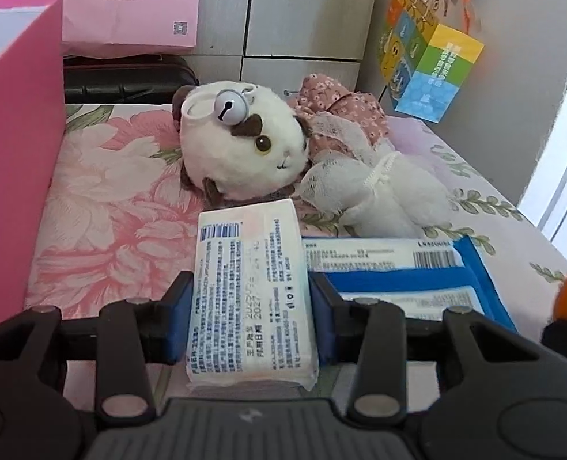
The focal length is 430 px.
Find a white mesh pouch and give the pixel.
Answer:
(382, 195)

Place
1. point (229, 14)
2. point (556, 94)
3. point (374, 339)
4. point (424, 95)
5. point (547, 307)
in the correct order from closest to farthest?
point (374, 339) < point (547, 307) < point (556, 94) < point (424, 95) < point (229, 14)

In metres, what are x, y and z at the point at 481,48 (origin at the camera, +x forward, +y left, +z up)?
(0.662, -0.362, 0.311)

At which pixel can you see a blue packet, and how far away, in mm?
[411,281], 208 mm

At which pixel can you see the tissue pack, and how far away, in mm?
[252,287], 140 mm

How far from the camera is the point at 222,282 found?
0.143 meters

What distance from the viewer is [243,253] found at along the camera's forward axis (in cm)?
15.3

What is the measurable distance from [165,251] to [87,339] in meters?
0.140

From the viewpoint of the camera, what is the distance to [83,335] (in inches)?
3.44

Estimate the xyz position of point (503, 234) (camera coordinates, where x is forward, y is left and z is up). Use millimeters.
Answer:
(298, -168, -7)

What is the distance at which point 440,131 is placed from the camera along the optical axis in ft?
2.777

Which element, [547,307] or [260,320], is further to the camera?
[547,307]

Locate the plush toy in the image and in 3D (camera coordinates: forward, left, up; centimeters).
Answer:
(244, 149), at (23.4, 2.2, 4.5)

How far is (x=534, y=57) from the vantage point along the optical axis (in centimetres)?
58.5

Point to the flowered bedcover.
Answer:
(123,195)

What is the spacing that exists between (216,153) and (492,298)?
168 millimetres

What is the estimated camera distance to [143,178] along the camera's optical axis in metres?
0.274

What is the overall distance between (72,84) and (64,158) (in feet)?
1.765

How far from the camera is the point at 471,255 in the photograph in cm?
21.9

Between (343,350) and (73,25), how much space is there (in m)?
0.820

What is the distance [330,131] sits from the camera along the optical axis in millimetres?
257
